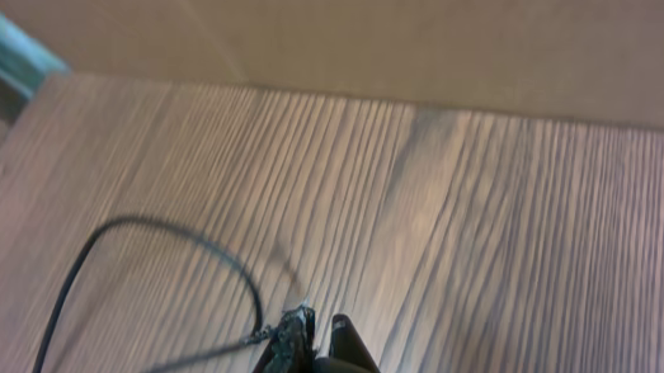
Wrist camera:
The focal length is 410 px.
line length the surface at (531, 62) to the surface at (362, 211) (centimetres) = 12.3
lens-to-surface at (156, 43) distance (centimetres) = 30.0
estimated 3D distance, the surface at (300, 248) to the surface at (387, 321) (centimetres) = 6.9
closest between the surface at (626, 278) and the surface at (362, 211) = surface at (626, 278)
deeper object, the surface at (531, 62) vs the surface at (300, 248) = surface at (300, 248)
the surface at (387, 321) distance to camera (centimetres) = 22.7
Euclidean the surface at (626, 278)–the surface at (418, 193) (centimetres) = 11.2
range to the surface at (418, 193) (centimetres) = 25.1
